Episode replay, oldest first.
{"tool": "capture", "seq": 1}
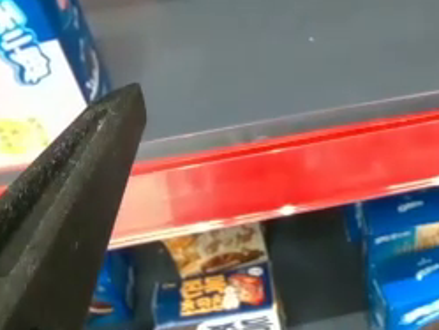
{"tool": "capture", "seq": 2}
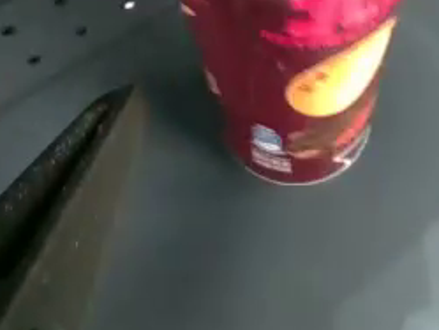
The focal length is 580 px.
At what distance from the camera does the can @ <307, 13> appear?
138 millimeters

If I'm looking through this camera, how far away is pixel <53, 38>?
259 millimeters

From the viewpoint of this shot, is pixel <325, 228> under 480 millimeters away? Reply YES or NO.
YES

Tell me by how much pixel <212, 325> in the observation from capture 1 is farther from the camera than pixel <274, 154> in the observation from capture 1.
227 millimeters

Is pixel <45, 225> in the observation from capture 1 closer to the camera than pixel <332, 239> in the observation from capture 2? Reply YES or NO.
YES

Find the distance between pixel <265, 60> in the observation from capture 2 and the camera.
158 millimeters

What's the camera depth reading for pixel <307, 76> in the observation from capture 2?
162 millimeters

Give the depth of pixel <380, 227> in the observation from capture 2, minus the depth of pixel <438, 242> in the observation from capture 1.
-315 millimeters

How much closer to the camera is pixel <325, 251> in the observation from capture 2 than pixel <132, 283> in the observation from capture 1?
452 millimeters

